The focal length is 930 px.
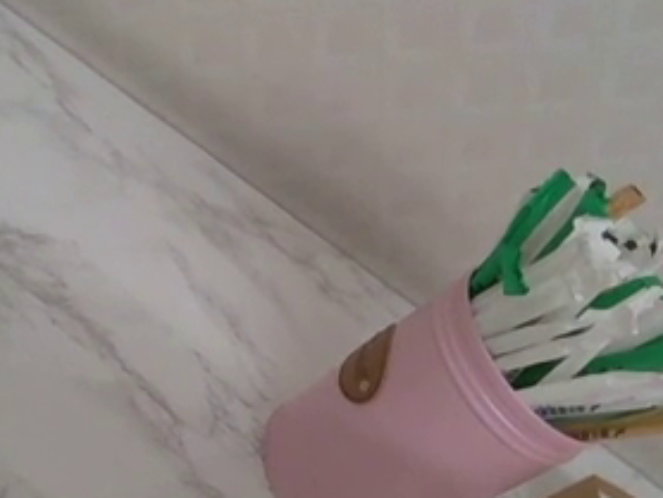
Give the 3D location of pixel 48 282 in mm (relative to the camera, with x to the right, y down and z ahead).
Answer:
(-153, 18, 489)

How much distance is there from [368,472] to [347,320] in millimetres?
199

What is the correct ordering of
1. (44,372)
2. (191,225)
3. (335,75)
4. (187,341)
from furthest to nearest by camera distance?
(335,75)
(191,225)
(187,341)
(44,372)

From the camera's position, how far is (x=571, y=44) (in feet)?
2.081

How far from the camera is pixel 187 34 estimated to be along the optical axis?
2.117ft

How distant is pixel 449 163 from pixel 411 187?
3.4 centimetres

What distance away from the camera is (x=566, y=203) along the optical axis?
444 millimetres

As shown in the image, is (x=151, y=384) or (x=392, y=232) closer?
(x=151, y=384)

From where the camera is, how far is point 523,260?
43.9 cm

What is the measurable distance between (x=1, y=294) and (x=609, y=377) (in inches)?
11.68

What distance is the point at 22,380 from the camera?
0.439 metres

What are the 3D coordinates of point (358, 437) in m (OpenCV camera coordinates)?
(0.013, 0.098, 0.484)

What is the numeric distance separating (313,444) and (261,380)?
0.074 metres

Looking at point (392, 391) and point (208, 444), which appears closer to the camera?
point (392, 391)

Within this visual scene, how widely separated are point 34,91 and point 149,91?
10.4 cm

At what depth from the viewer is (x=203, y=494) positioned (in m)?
0.479

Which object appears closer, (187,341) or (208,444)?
(208,444)

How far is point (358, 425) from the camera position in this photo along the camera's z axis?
485mm

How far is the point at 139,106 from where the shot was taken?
0.650 meters

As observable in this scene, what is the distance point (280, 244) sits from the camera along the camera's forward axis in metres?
0.670

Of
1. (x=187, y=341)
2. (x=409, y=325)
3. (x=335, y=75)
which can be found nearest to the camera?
(x=409, y=325)

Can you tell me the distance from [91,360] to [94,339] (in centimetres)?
1.5

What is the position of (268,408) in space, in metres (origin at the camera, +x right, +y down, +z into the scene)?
(-0.039, 0.096, 0.556)
